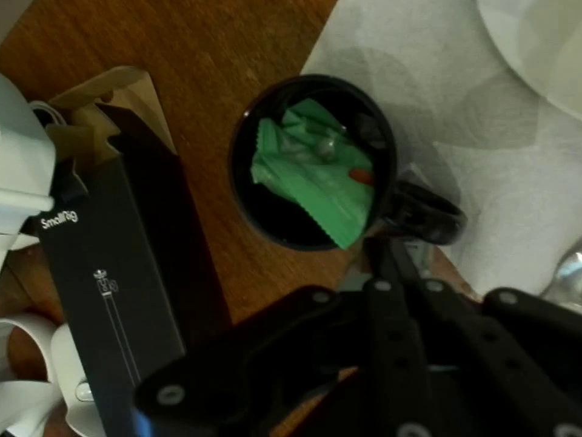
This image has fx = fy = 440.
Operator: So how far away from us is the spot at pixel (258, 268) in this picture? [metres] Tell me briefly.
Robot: Around 0.329 m.
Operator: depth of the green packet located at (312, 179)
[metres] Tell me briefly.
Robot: Approximately 0.214 m.
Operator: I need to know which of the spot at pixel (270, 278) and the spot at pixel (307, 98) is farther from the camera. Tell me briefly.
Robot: The spot at pixel (270, 278) is more distant.
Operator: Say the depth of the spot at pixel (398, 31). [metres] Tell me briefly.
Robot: Its depth is about 0.274 m.
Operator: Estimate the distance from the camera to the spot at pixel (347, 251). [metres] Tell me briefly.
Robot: Its depth is about 0.304 m.
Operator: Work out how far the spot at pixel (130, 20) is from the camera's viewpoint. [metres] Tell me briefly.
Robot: It's 0.335 m away.
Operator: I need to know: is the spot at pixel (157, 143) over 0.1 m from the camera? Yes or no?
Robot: Yes
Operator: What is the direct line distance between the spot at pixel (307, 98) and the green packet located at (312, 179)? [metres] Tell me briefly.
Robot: It comes to 0.052 m.
